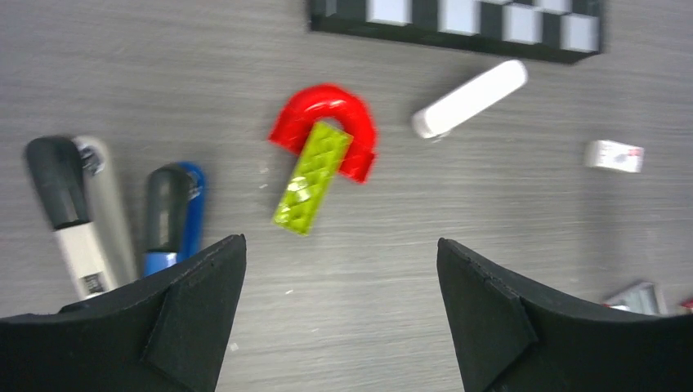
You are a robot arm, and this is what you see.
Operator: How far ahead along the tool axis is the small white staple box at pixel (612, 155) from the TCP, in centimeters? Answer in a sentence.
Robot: Projected onto the approach axis, the distance from the fingertips to the small white staple box at pixel (612, 155) comes to 21 centimeters.
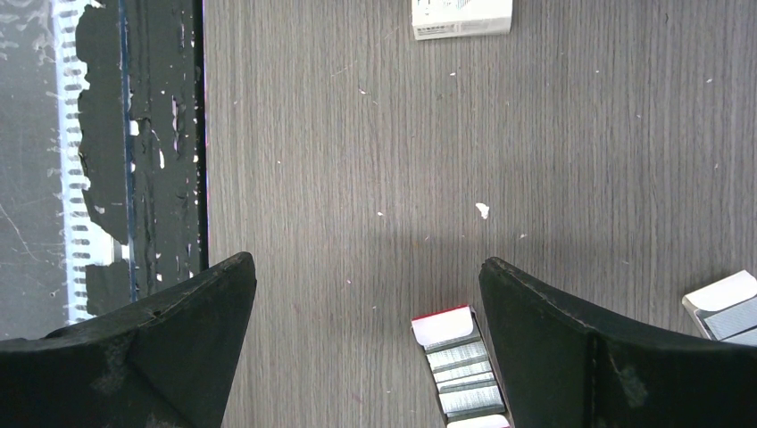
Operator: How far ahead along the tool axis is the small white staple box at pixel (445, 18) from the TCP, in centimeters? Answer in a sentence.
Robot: Projected onto the approach axis, the distance from the fingertips to the small white staple box at pixel (445, 18) comes to 14 centimeters.
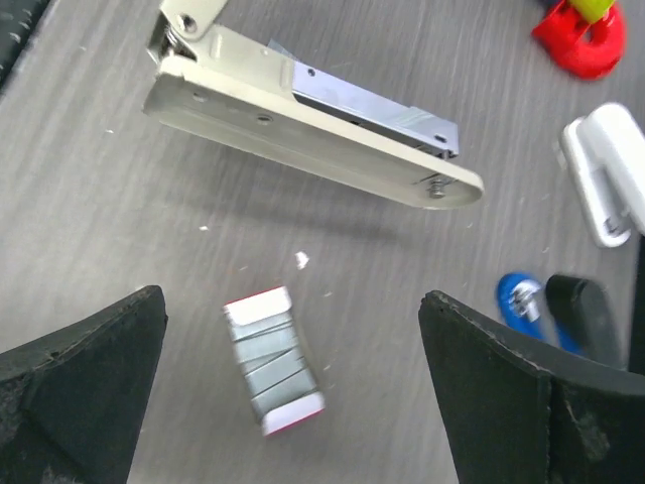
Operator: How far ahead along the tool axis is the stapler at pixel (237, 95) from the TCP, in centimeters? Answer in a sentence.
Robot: Projected onto the approach axis, the distance from the fingertips to the stapler at pixel (237, 95) comes to 4 centimeters.
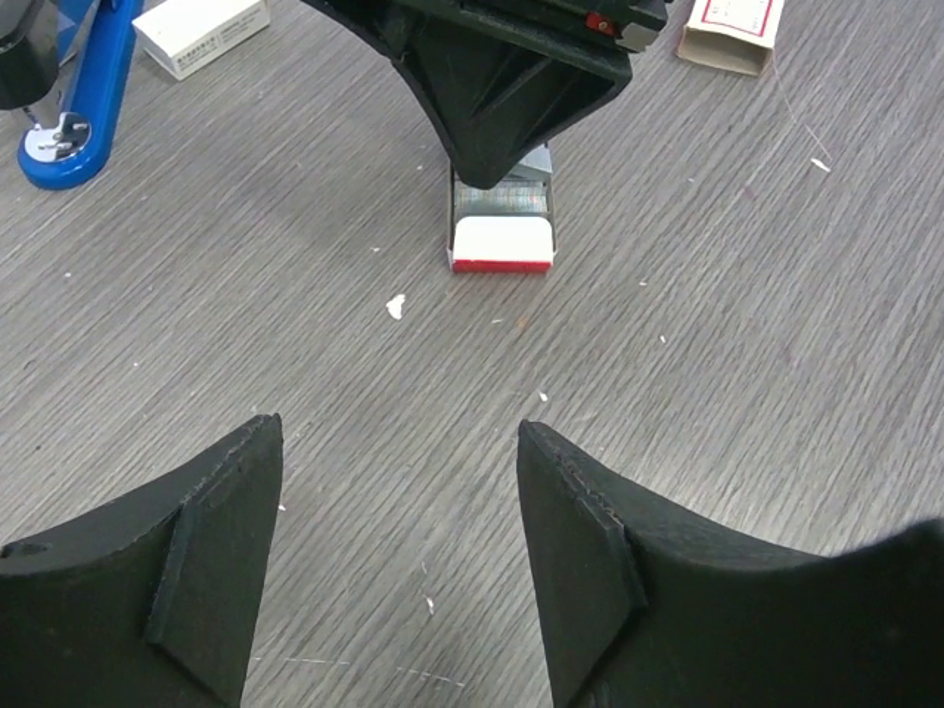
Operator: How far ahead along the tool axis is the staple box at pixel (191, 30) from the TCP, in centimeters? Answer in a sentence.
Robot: Projected onto the approach axis, the distance from the fingertips to the staple box at pixel (191, 30) comes to 22 centimeters.
